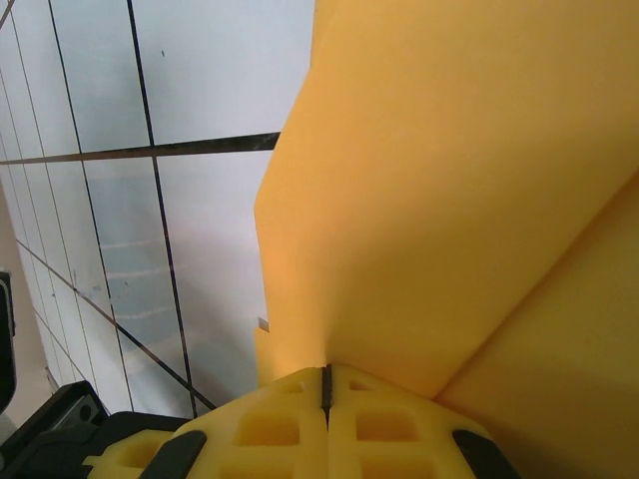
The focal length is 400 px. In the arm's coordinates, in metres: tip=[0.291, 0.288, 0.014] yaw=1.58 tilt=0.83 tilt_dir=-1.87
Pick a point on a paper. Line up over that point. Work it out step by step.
Paper: at (429, 180)
Spot straight below the gripper: (332, 386)
Error right in the image ≈ 0.025 m
Error up in the image ≈ 0.050 m
Image right, in the arm's axes = (cos(yaw), sin(yaw)) = (cos(1.58), sin(1.58)) = (-0.009, 1.000)
Image up, in the arm's axes = (-sin(yaw), cos(yaw)) = (-1.000, -0.009)
Move = error right · image right + error up · image up = 0.025 · (-0.009, 1.000) + 0.050 · (-1.000, -0.009) = (-0.050, 0.025) m
Goal = tip + move = (0.291, 0.288) + (-0.050, 0.025) = (0.241, 0.313) m
Length of the move = √((-0.050)² + 0.025²) = 0.056 m
Lined up before the move (within 0.02 m)? 0.056 ≥ 0.02, so no
